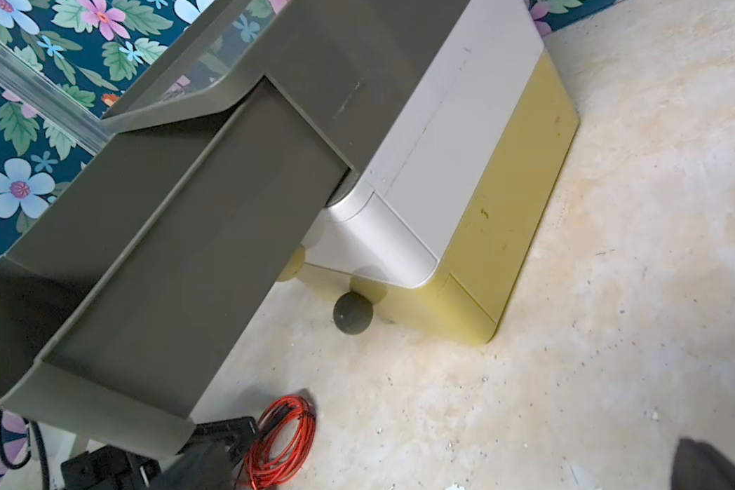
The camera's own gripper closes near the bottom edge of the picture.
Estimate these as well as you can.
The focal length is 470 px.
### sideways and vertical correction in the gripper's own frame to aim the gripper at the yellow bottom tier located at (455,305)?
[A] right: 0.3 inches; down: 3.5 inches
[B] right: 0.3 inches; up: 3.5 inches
[A]

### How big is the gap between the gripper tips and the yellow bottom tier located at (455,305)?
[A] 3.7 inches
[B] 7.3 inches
[B]

